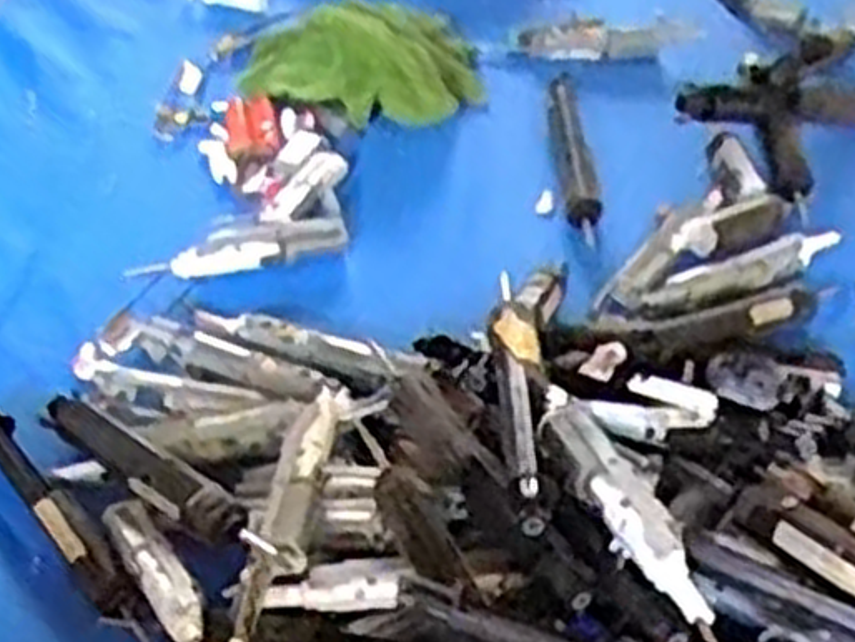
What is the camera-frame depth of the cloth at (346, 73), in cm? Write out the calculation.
Edges: (258, 38), (482, 103)
Real span across the line of sight ≈ 14.4 cm
Span in the image = √((482 − 258)² + (103 − 38)²) = 233 px
Focal length ≈ 1290 px
Depth = focal length × real span ÷ span in the image = 1290 × 14.4 ÷ 233 = 79.7 cm
